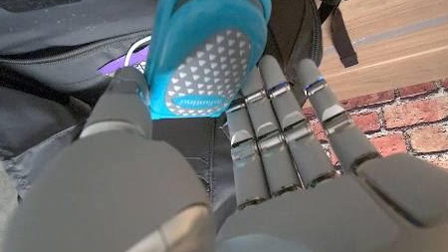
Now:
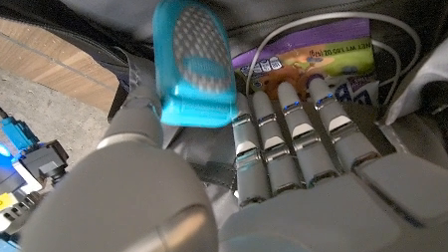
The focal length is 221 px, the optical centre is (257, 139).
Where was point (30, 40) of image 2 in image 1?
out of view
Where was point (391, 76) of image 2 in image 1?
hidden
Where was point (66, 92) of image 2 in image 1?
out of view
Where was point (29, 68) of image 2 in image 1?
out of view
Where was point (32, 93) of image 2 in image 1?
out of view
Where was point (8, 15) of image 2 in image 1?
out of view
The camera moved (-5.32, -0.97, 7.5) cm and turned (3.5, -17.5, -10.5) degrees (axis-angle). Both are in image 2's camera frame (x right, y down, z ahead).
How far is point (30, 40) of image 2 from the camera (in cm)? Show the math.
Match in image 1: out of view, so can't triangulate
Depth ≈ 42.3 cm
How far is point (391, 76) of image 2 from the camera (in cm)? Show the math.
Match in image 1: hidden, so can't triangulate
Depth ≈ 20.3 cm
